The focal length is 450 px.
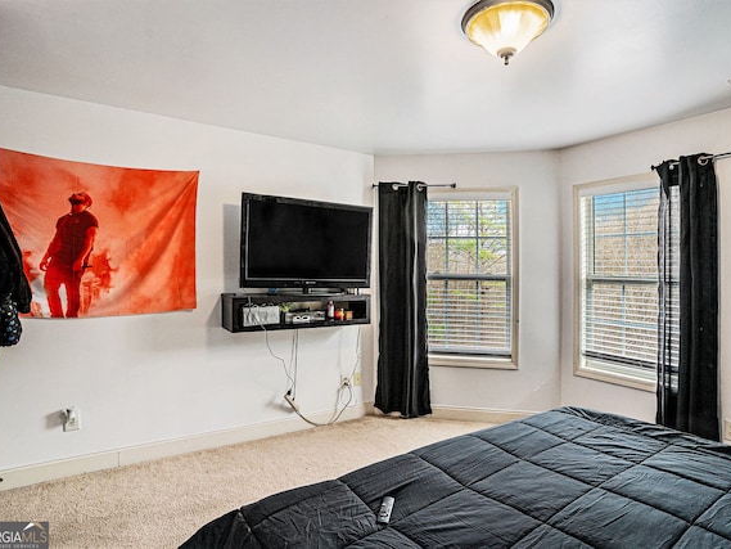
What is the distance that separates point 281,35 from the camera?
2050 mm

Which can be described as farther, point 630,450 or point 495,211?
point 495,211

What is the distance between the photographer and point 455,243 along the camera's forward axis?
13.3 feet

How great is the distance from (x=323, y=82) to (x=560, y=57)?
4.12 feet

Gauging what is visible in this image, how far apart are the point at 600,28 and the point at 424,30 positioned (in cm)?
77

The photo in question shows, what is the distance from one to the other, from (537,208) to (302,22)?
269 cm

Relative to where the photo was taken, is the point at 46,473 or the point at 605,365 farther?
the point at 605,365

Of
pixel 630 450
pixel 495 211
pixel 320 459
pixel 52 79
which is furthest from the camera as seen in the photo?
pixel 495 211

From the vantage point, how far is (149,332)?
3100 millimetres

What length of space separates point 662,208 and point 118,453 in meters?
4.04

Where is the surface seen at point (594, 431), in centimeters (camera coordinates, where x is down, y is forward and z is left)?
(69, 195, -100)

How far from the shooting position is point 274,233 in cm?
331

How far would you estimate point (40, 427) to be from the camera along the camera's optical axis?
277 cm

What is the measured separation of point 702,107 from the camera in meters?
2.86

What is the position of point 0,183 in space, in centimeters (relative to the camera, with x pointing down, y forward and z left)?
(-52, 261, 206)

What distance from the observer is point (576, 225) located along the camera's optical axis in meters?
3.77

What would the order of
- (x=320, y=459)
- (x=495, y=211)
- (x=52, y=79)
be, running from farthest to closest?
1. (x=495, y=211)
2. (x=320, y=459)
3. (x=52, y=79)

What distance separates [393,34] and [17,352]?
2743mm

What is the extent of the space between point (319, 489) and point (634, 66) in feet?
8.19

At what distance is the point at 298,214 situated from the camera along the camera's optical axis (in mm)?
3406

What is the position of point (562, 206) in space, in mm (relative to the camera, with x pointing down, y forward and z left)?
(-592, 3882, -1712)

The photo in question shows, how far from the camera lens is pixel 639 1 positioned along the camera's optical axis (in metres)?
1.75

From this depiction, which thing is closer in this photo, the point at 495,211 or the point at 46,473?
the point at 46,473
